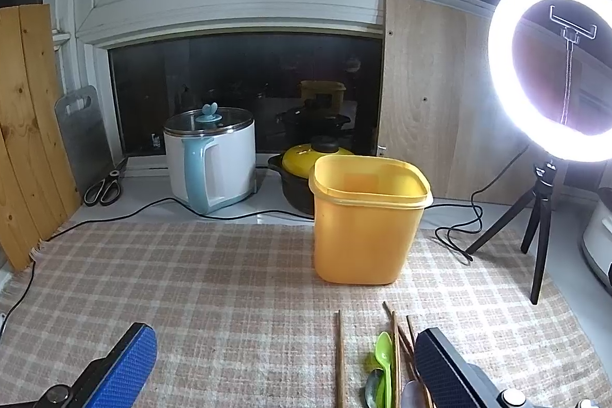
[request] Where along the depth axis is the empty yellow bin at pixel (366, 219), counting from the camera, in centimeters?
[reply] approx. 34.5cm
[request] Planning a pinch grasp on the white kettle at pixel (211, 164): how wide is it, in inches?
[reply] approx. 6.3in
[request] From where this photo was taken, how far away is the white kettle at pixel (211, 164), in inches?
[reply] approx. 19.9in
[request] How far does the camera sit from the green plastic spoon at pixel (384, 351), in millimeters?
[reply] approx. 314mm
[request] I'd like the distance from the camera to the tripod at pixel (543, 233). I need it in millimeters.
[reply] approx. 351mm
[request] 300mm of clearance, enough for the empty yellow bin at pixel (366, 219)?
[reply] yes
